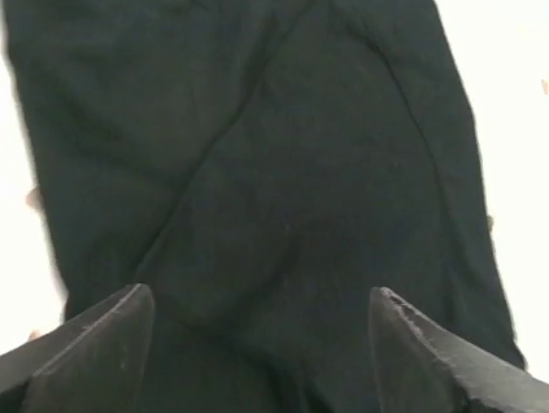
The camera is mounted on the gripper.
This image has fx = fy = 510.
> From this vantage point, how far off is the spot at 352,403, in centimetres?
27 centimetres
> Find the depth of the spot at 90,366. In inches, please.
4 inches
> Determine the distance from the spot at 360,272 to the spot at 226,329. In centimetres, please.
8 centimetres
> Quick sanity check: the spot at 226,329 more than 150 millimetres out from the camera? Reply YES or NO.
YES
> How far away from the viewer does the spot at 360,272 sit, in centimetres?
28 centimetres
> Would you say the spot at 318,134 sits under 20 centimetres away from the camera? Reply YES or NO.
NO
